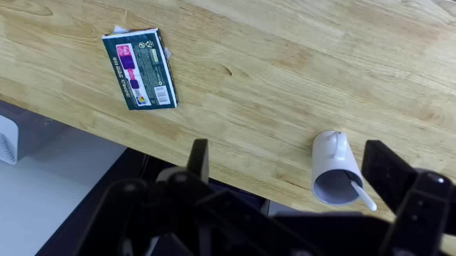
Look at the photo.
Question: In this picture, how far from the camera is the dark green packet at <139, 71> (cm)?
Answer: 56.1 centimeters.

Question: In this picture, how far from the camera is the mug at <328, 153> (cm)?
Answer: 50.7 centimeters.

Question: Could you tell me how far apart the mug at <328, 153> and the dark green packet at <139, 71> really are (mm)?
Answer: 385 millimeters.

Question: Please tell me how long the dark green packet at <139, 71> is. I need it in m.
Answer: 0.163 meters.

